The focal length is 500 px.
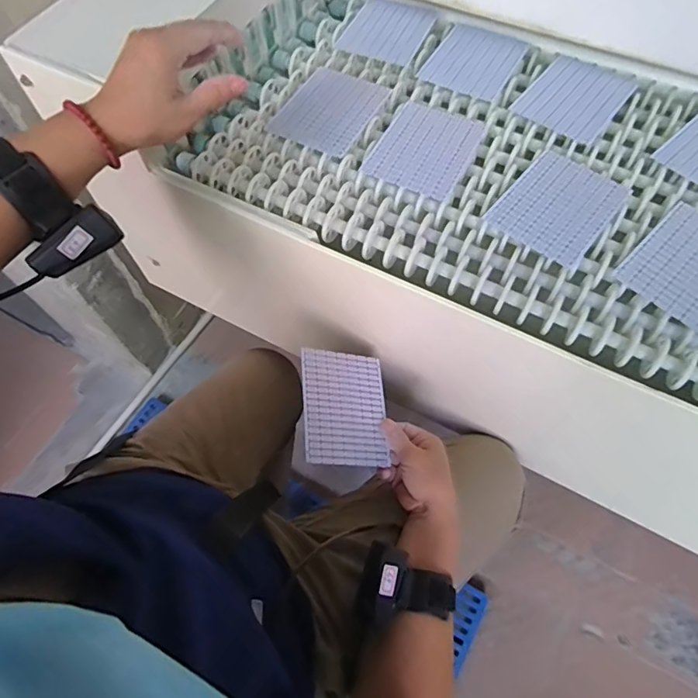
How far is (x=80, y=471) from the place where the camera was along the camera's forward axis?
0.534 meters

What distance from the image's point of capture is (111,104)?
1.268 feet

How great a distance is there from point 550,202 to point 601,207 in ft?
0.168

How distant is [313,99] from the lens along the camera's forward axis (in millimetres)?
605

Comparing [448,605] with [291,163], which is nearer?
[448,605]

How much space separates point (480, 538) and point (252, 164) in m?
0.516

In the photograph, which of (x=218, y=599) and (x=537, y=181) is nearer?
(x=218, y=599)

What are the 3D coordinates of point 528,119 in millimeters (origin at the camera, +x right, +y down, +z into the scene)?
(210, -269, 589)

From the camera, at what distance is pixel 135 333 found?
4.408 ft

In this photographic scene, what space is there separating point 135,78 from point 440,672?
526 mm

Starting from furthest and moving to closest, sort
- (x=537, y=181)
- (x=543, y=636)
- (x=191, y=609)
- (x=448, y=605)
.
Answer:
(x=543, y=636) > (x=537, y=181) > (x=448, y=605) > (x=191, y=609)

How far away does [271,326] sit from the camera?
791 millimetres

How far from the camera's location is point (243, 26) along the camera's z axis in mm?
597

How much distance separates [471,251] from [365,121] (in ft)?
0.690

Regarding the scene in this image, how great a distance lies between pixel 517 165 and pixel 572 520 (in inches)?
40.37

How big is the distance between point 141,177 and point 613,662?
4.768 ft

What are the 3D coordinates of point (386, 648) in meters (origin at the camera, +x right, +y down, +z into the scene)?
(0.033, 0.266, 0.446)

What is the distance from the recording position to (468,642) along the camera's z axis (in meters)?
1.144

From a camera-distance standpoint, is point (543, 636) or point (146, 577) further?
point (543, 636)

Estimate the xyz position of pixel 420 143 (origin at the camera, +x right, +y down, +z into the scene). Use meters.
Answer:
(0.081, -0.231, 0.565)

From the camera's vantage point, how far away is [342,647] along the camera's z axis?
464 mm

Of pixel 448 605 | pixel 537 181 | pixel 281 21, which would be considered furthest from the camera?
pixel 281 21

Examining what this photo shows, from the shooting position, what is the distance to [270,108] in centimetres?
61.0
